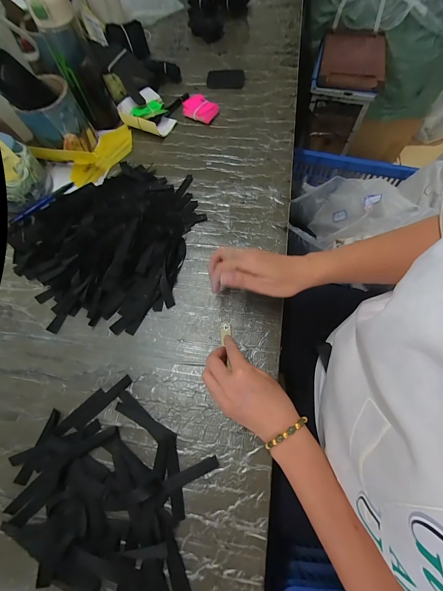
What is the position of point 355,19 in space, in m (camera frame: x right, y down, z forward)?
(0.532, -1.099, 1.019)

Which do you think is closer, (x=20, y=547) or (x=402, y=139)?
(x=20, y=547)

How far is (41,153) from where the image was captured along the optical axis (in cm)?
49.6

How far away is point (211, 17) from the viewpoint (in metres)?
0.73

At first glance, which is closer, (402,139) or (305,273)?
(305,273)

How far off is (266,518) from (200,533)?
3.09 inches

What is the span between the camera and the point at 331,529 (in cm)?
24.4

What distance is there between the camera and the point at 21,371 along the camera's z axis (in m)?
0.38

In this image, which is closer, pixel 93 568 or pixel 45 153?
pixel 93 568

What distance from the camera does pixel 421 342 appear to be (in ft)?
0.59

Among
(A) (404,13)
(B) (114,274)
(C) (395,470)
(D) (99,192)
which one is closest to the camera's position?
(C) (395,470)

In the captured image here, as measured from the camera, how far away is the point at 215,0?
0.70m

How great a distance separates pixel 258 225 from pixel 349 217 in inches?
13.12

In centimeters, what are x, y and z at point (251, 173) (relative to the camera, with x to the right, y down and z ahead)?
(5.8, -23.9, 49.5)

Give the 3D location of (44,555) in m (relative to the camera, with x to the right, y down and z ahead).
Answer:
(-0.201, 0.295, 0.279)

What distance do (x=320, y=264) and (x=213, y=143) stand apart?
37.3cm

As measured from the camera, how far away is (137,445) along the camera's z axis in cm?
32.9

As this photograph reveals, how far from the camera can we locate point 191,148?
53.3 centimetres

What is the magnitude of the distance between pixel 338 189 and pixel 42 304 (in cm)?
69.0

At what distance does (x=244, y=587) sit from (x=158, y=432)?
0.18 m

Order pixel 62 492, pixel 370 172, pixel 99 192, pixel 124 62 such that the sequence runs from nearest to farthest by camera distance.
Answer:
pixel 62 492
pixel 99 192
pixel 124 62
pixel 370 172

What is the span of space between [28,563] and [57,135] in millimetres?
656

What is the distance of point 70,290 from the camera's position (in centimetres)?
40.6
